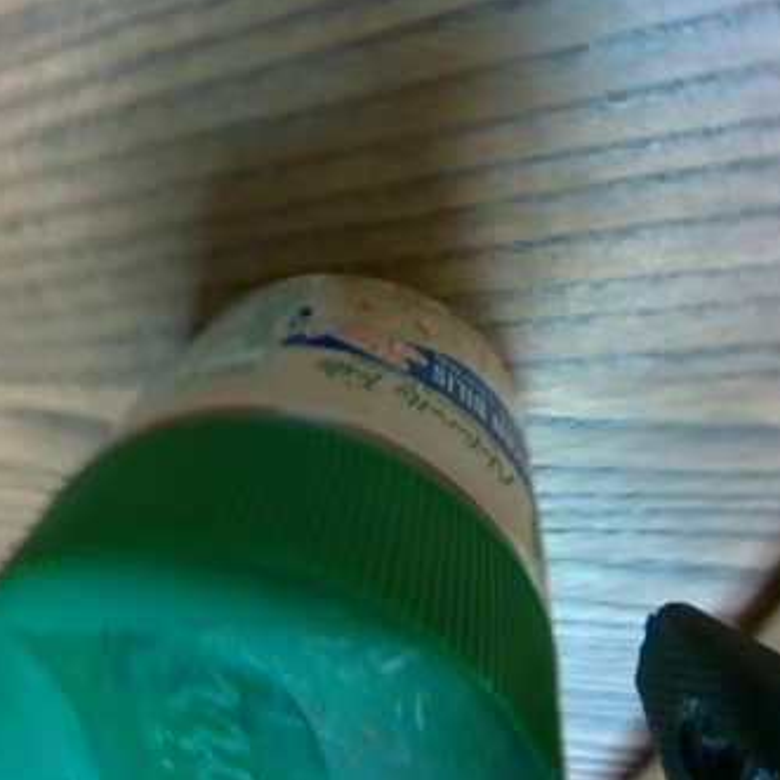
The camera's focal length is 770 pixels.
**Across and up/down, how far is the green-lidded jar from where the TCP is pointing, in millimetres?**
Left 2 mm / up 22 mm.

